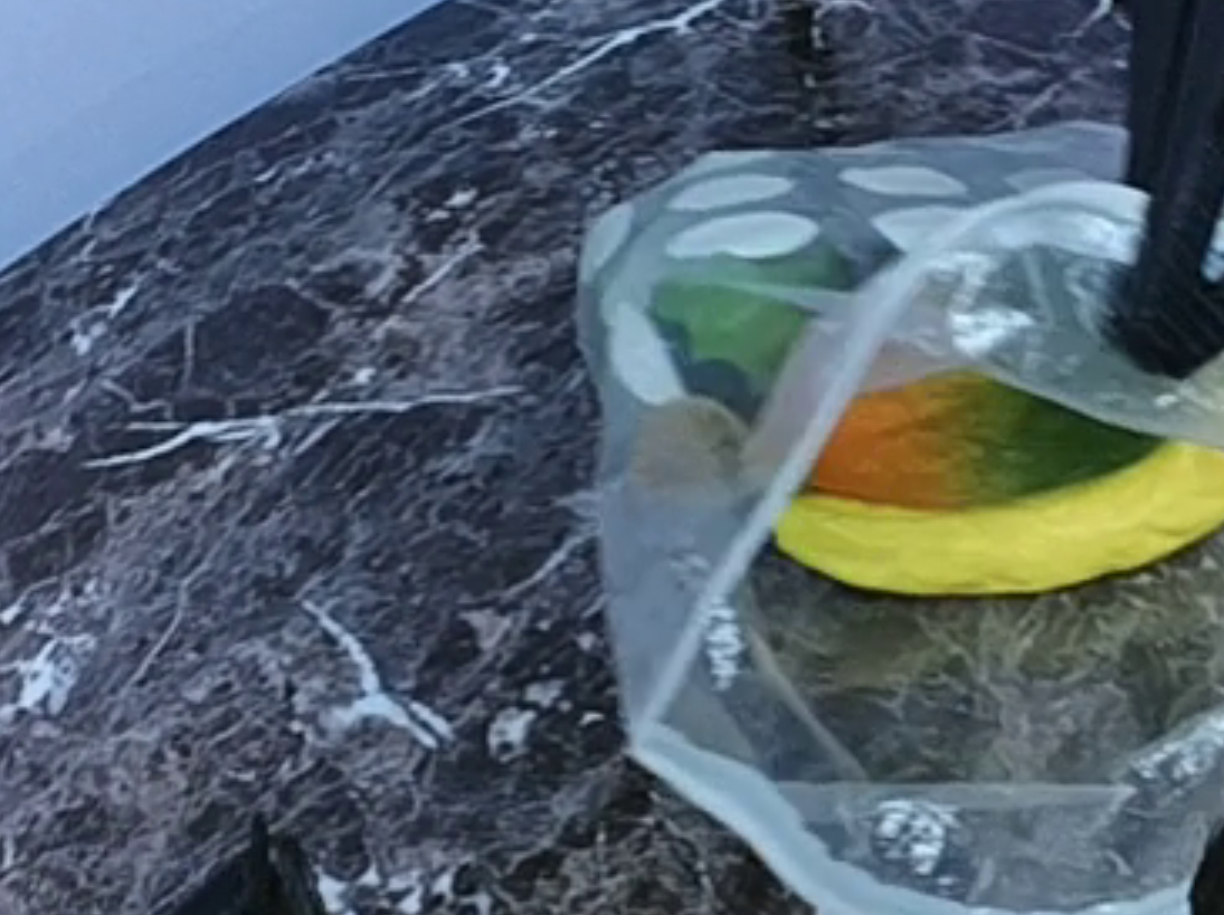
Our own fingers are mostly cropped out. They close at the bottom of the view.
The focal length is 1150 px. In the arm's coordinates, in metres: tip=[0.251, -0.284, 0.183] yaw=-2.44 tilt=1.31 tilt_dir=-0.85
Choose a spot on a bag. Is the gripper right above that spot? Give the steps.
Bag: at (990, 779)
Spot straight below the gripper: below the image
Offset right in the image ≈ 0.049 m
Offset up in the image ≈ 0.094 m
Image right, in the arm's axes = (cos(yaw), sin(yaw)) = (cos(-2.44), sin(-2.44)) = (-0.764, -0.645)
Image up, in the arm's axes = (-sin(yaw), cos(yaw)) = (0.645, -0.764)
Move = offset right · image right + offset up · image up = 0.049 · (-0.764, -0.645) + 0.094 · (0.645, -0.764) = (0.023, -0.103) m
Target = tip + move = (0.251, -0.284) + (0.023, -0.103) = (0.274, -0.387) m
Distance to move = √(0.023² + (-0.103)²) = 0.106 m
Lined up (within 0.02 m)? 0.106 ≥ 0.02, so no
